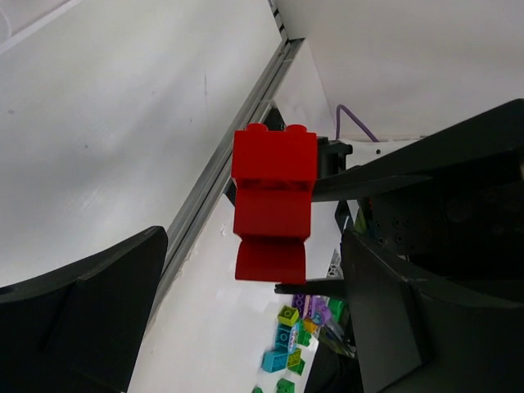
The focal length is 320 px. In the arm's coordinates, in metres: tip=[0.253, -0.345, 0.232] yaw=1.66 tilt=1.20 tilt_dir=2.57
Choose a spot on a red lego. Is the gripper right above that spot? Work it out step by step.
Red lego: pixel (273, 172)
Going straight down, the gripper lands at: (248, 235)
Error right in the picture ≈ -0.016 m (as if seen from straight overhead; perspective puts the point's pixel right of the landing spot)
Error up in the picture ≈ 0.028 m
Picture right, in the arm's axes = (cos(yaw), sin(yaw)) = (cos(1.66), sin(1.66)) = (-0.089, 0.996)
Picture up, in the arm's axes = (-sin(yaw), cos(yaw)) = (-0.996, -0.089)
Move = error right × picture right + error up × picture up = -0.016 × (-0.089, 0.996) + 0.028 × (-0.996, -0.089) = (-0.026, -0.018) m
New position = tip + move = (0.253, -0.345) + (-0.026, -0.018) = (0.227, -0.363) m
Distance to move = √((-0.026)² + (-0.018)²) = 0.032 m
Lined up (within 0.02 m)? 0.032 ≥ 0.02, so no
